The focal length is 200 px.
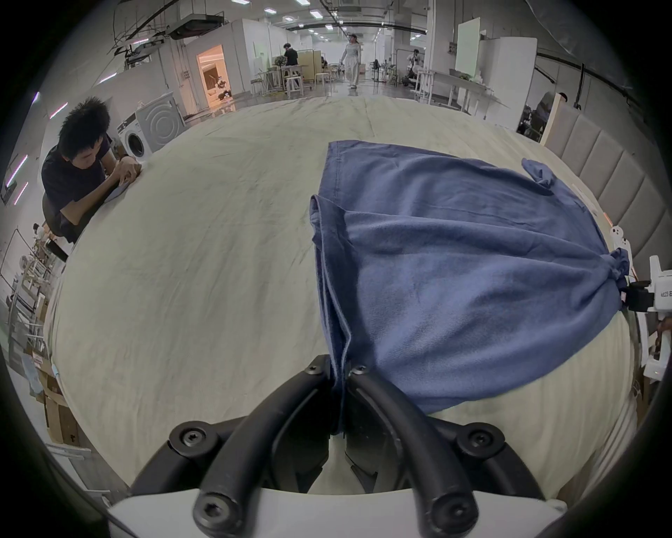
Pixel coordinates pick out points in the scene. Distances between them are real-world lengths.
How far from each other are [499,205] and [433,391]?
249 millimetres

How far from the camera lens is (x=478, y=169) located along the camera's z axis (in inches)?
9.41

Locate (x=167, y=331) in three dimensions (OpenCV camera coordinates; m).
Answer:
(-0.151, 0.055, 0.131)

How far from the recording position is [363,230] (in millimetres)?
164

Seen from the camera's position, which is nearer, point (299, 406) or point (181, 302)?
point (299, 406)

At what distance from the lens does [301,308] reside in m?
0.143

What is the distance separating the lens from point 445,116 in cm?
48.5

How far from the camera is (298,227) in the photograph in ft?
0.608

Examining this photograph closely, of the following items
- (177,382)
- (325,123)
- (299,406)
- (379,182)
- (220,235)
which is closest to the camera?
(299,406)

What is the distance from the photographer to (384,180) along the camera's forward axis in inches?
8.72

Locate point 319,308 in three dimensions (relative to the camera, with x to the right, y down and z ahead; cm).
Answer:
(-1.2, 2.8, 14.2)

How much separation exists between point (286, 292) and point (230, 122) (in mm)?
717

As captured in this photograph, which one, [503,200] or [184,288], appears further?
[503,200]

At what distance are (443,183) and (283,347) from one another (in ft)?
0.849

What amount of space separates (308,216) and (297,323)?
0.108 meters

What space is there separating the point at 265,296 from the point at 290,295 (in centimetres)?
2.1

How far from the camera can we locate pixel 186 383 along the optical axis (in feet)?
0.362

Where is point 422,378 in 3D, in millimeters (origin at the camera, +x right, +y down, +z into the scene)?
(56, 70, 110)

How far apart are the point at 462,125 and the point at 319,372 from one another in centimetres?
74.5

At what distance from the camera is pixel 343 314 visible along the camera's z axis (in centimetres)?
13.0

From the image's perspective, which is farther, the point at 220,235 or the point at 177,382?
the point at 220,235

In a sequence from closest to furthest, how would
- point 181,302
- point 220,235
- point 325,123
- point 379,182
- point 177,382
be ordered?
1. point 177,382
2. point 181,302
3. point 220,235
4. point 379,182
5. point 325,123

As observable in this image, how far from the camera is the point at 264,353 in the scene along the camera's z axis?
0.414 feet
